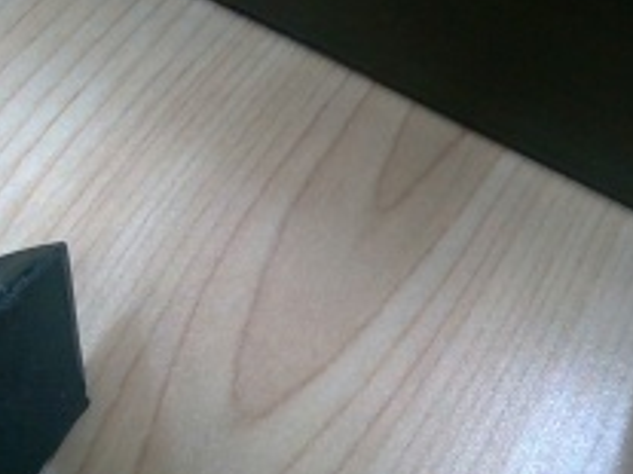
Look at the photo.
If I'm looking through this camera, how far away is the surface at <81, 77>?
4.7 inches
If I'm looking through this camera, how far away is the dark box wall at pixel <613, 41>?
3.2 inches
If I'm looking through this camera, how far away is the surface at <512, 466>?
3.5 inches
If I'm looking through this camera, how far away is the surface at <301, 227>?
4.2 inches
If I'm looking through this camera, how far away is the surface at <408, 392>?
3.7 inches
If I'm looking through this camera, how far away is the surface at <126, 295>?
4.0 inches
